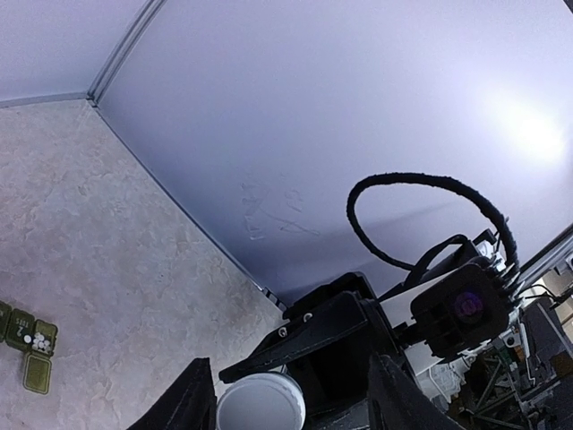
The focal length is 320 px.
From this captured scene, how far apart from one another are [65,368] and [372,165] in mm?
600

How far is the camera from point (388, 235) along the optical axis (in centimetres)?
63.7

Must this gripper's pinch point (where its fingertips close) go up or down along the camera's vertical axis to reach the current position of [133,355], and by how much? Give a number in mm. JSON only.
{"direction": "down", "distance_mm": 130}

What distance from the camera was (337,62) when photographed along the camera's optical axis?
1.802 feet

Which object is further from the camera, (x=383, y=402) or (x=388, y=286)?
(x=388, y=286)

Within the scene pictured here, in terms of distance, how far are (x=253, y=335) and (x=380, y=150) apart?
42.1 centimetres

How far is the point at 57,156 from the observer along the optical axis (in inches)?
17.48

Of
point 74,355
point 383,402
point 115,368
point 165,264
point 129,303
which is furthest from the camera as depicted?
point 165,264

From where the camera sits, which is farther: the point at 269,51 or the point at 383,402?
the point at 269,51

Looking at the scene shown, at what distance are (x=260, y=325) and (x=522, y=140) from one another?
64.5 cm

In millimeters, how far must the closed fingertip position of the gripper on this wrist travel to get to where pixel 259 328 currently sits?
500

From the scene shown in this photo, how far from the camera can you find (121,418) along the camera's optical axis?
27.8 centimetres

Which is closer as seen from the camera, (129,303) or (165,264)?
(129,303)

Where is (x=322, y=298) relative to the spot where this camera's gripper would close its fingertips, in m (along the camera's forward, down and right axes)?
(0.091, -0.001, 0.020)

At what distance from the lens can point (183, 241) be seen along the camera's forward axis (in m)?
0.570

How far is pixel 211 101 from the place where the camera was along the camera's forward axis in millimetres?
626

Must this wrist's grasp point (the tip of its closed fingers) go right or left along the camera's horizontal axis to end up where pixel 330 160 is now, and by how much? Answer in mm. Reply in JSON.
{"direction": "right", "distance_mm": 84}

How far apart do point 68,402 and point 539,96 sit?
0.907 m

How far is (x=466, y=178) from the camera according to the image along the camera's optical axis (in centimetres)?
56.6

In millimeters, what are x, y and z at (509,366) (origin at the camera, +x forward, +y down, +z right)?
(2795, 1789, 2624)

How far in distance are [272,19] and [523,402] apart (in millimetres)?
3552

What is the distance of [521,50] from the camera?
1.482ft

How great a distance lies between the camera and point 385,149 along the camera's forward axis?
1.919ft

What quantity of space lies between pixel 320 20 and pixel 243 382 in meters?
0.615

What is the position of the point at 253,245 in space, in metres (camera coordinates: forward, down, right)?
(0.712, 0.067, -0.077)

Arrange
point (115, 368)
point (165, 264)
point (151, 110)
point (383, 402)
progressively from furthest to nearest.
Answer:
point (151, 110), point (165, 264), point (115, 368), point (383, 402)

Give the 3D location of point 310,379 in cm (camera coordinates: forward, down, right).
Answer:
(17.3, 9.8, 1.3)
